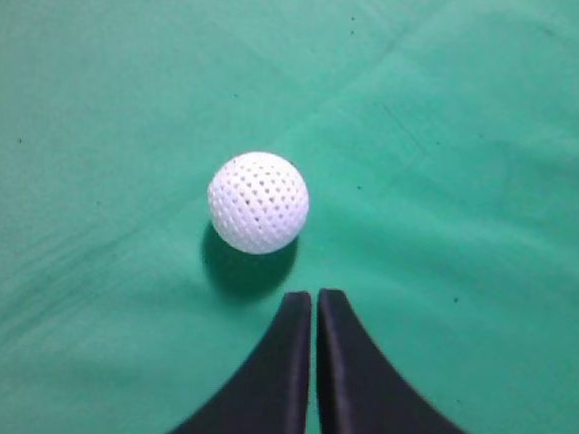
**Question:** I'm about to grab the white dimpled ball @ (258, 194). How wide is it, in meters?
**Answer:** 0.037 meters, roughly.

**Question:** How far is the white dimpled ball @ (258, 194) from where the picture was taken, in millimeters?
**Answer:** Maybe 175 millimeters.

